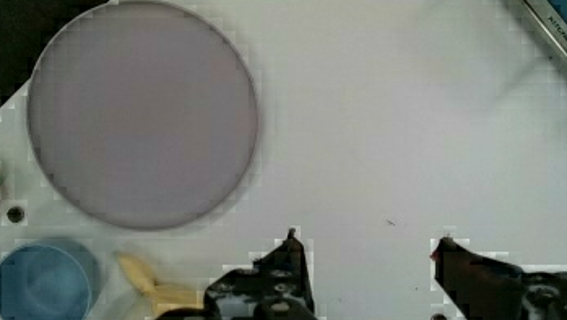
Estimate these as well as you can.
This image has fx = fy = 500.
(1) how far away is pixel (382, 26) from the camera in this shot
Roughly is fine.
Solution: Around 551 mm
(2) Report the point-to-point distance between pixel (473, 268) and pixel (471, 241). Roughly is fine.
Solution: Around 415 mm
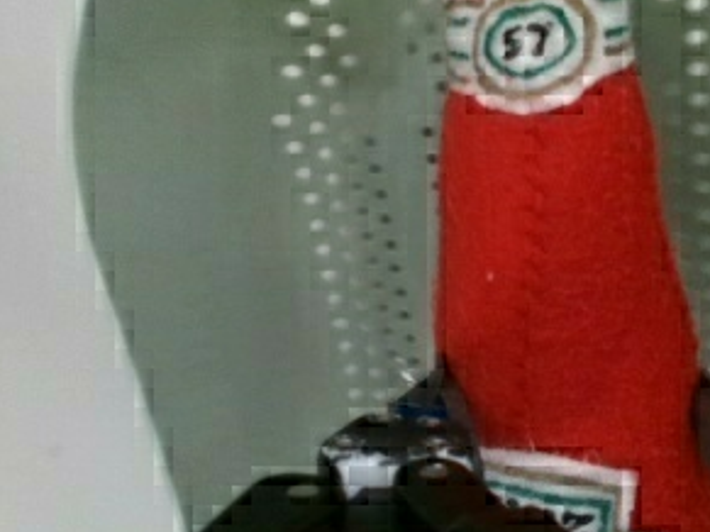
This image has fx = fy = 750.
(3) how far away is pixel (608, 194) from the camera in this shot
Roughly is fine.
Solution: Around 147 mm
(4) Report the point-to-point distance between pixel (635, 259) and pixel (516, 355). Roughly is fine.
Solution: Around 32 mm
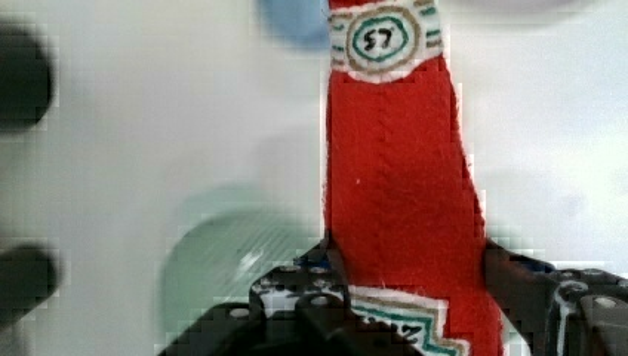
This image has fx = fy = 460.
(5) how far away is pixel (411, 157) from the camera in this shot
Roughly is fine.
Solution: Around 156 mm
(6) Report the point-to-point distance between pixel (339, 307) and pixel (74, 22). Roughly is fine.
Solution: Around 420 mm
